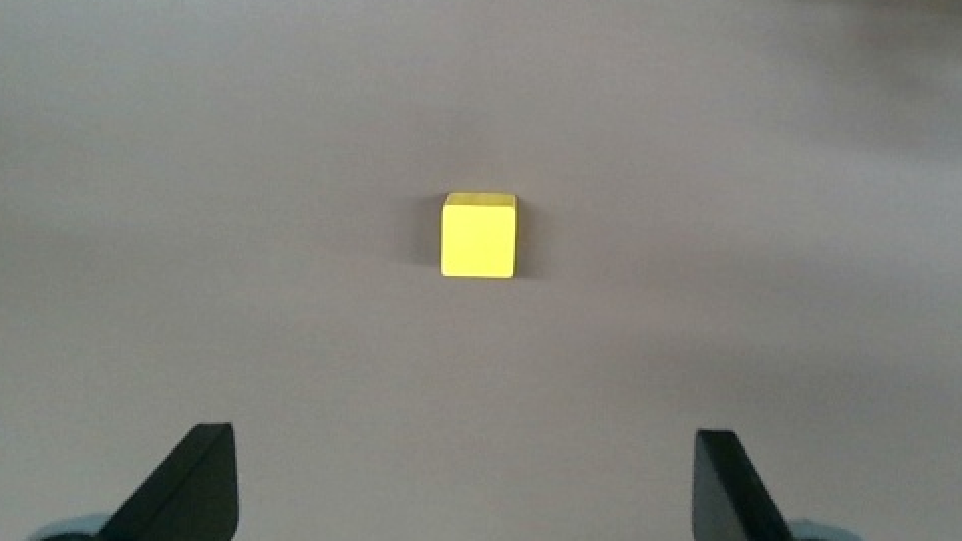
Q1. Would the tool's pointing direction hit within 4 centimeters of the yellow block at (482, 222)? Answer yes or no.
A1. yes

Q2. how far ahead along the gripper direction is the yellow block at (482, 222)
Give it in centimetres. Round it. Just the number.
A2. 35

